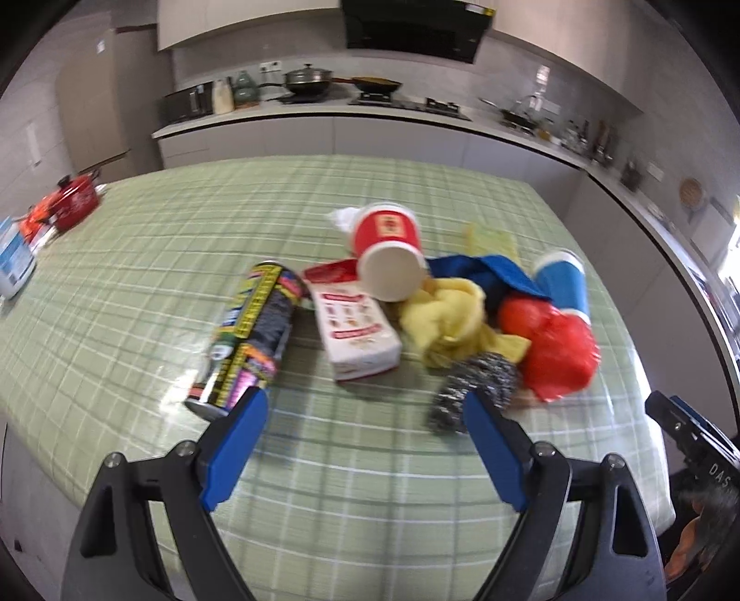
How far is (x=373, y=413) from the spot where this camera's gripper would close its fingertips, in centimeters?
7.8

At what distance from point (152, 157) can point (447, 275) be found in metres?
2.334

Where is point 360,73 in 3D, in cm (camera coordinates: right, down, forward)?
(-1.4, -169.3, 143.4)

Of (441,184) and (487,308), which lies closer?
(487,308)

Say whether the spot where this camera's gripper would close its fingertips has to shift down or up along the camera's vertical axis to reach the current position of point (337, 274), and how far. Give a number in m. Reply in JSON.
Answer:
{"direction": "up", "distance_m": 0.072}

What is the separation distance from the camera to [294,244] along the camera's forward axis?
320 millimetres

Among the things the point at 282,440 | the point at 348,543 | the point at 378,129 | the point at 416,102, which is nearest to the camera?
the point at 348,543

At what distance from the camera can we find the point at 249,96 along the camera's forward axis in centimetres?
145.3

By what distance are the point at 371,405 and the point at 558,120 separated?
246.6cm

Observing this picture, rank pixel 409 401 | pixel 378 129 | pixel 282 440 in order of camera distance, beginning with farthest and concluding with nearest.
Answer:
pixel 378 129
pixel 409 401
pixel 282 440

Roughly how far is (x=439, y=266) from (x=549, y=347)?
122mm

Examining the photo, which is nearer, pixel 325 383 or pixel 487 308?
pixel 325 383

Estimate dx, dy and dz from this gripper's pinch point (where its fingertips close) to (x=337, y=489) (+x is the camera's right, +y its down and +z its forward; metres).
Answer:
(-0.016, 0.080, 0.031)

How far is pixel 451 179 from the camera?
0.481 m

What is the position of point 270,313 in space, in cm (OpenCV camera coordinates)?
(-6.6, -0.2, 19.8)

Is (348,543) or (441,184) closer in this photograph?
(348,543)

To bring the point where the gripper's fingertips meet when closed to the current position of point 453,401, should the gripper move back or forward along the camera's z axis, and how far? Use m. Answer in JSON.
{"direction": "forward", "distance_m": 0.039}

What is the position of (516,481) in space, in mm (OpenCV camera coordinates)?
(44, 47, 61)

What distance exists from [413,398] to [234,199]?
1.310ft

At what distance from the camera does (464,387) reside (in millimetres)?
173

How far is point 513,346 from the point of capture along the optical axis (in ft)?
0.659

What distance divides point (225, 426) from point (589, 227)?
78.96 inches

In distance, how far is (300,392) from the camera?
206 millimetres

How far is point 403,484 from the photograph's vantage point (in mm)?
165

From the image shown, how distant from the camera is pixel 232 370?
162 millimetres

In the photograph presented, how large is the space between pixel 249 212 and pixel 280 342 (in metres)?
0.258

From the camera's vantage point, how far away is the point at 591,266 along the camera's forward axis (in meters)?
0.349
